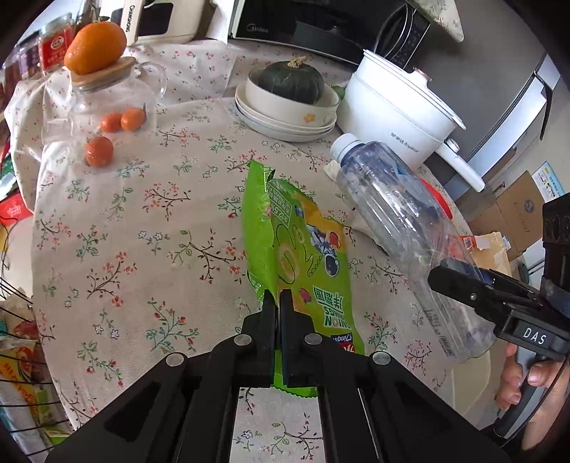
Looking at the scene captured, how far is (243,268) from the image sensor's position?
0.671 feet

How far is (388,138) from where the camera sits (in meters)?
0.309

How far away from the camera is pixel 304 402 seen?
0.157 metres

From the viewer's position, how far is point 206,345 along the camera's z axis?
161mm

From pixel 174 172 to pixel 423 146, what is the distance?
397 millimetres

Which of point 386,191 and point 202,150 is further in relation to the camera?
point 202,150

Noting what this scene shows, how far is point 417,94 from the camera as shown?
22.5cm

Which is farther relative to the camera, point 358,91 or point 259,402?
point 358,91

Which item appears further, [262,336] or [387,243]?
[387,243]

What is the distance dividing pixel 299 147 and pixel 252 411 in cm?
34.1

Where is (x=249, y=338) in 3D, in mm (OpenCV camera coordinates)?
(-11, 37, 76)

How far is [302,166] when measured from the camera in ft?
0.983

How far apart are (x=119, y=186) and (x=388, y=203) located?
0.925 feet

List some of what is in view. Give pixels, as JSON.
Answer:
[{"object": "green bag", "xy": [303, 256]}]

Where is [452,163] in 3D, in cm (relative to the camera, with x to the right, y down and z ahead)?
(40.1, -17.8, 36.2)

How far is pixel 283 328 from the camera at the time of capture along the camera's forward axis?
3.33 inches

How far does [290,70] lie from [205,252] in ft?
0.898

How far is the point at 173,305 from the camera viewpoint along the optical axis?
0.168 metres
